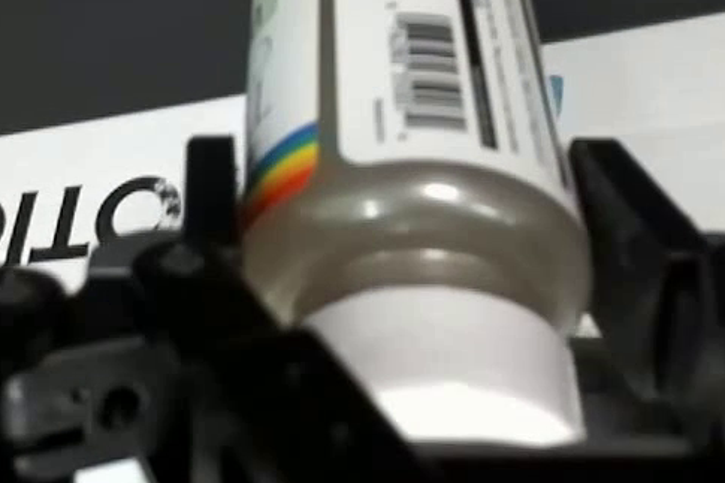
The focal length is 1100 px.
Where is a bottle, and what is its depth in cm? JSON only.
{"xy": [414, 226], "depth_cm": 13.7}
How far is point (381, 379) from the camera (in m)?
0.125
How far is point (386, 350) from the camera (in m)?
0.128
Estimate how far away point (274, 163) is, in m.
0.149
